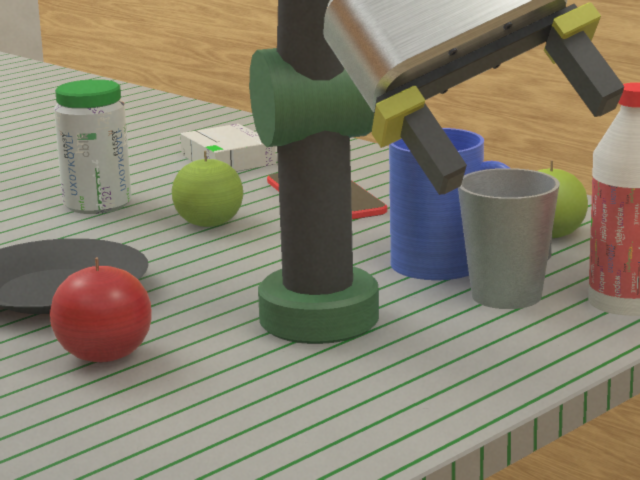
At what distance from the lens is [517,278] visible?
1.219 metres

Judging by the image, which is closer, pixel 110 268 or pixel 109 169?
pixel 110 268

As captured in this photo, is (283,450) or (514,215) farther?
(514,215)

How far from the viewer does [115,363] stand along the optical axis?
45.34 inches

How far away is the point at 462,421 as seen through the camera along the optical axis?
3.414 feet

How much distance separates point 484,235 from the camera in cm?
120.9

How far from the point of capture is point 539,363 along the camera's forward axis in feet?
3.702

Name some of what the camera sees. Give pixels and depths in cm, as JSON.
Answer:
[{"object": "jar", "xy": [92, 146], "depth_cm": 147.1}, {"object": "plate", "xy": [53, 264], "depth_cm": 134.5}]

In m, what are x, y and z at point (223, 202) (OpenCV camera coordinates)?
(-0.092, -0.036, 1.422)

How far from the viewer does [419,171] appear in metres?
1.269

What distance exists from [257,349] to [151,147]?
0.608 metres

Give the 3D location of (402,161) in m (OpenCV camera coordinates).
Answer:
(0.071, -0.067, 1.277)

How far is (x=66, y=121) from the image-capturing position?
146.8 centimetres

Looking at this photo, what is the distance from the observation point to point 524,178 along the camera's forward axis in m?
1.259

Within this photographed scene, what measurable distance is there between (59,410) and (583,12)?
49.8 centimetres

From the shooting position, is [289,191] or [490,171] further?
[490,171]

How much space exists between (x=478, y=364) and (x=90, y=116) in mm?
525

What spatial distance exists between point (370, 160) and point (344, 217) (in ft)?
1.598
